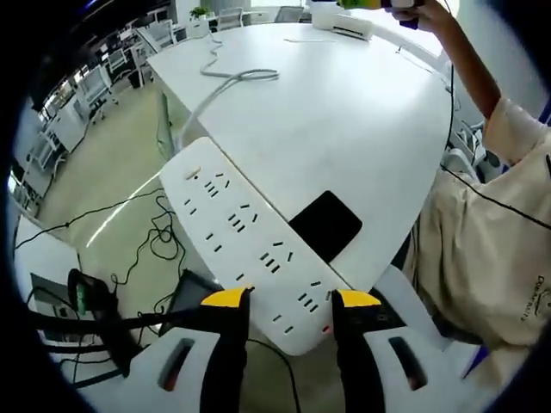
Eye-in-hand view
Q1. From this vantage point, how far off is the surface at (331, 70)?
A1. ~13 inches

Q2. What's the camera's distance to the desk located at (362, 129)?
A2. ~9 inches

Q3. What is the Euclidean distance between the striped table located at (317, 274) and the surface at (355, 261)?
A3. Not in the image

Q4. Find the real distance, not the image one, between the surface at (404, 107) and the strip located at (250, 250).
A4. ~16 inches

